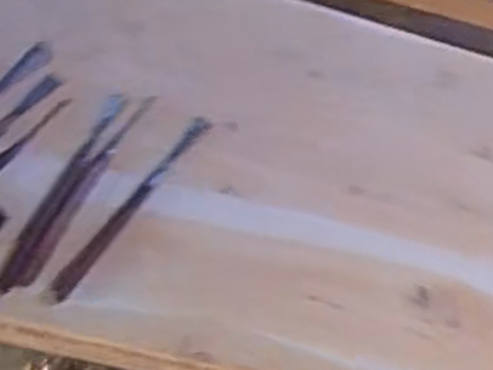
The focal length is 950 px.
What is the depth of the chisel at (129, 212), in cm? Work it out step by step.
Endpoints: (205, 119), (50, 300)
True span ≈ 25.9 cm
Apparent span = √((205 − 50)² + (300 − 119)²) = 238 px
Depth = focal length × true span ÷ apparent span = 950 × 25.9 ÷ 238 = 103.4 cm
